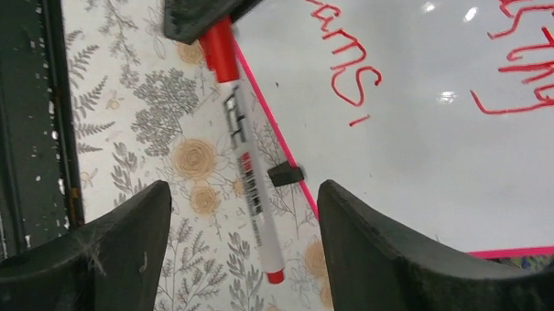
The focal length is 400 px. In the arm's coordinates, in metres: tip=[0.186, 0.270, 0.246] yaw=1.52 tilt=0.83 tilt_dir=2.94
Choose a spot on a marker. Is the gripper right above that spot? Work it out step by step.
Marker: at (218, 47)
Going straight down, the gripper lands at: (208, 144)
Error right in the image ≈ -0.007 m, ignoring height (the point only appears right of the landing spot because of the viewpoint)
Error up in the image ≈ 0.056 m
Image right, in the arm's axes = (cos(yaw), sin(yaw)) = (cos(1.52), sin(1.52)) = (0.051, 0.999)
Image up, in the arm's axes = (-sin(yaw), cos(yaw)) = (-0.999, 0.051)
Move = error right × image right + error up × image up = -0.007 × (0.051, 0.999) + 0.056 × (-0.999, 0.051) = (-0.056, -0.004) m
Goal = tip + move = (0.186, 0.270) + (-0.056, -0.004) = (0.130, 0.266) m
Length of the move = √((-0.056)² + (-0.004)²) = 0.056 m
Lined up (within 0.02 m)? 0.056 ≥ 0.02, so no
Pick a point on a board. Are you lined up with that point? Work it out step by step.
Board: at (434, 52)
Going straight down, the gripper lands at: (208, 144)
Error right in the image ≈ 0.147 m
Error up in the image ≈ 0.069 m
Image right, in the arm's axes = (cos(yaw), sin(yaw)) = (cos(1.52), sin(1.52)) = (0.051, 0.999)
Image up, in the arm's axes = (-sin(yaw), cos(yaw)) = (-0.999, 0.051)
Move = error right × image right + error up × image up = 0.147 × (0.051, 0.999) + 0.069 × (-0.999, 0.051) = (-0.061, 0.150) m
Goal = tip + move = (0.186, 0.270) + (-0.061, 0.150) = (0.125, 0.420) m
Length of the move = √((-0.061)² + 0.150²) = 0.162 m
Lined up (within 0.02 m)? 0.162 ≥ 0.02, so no
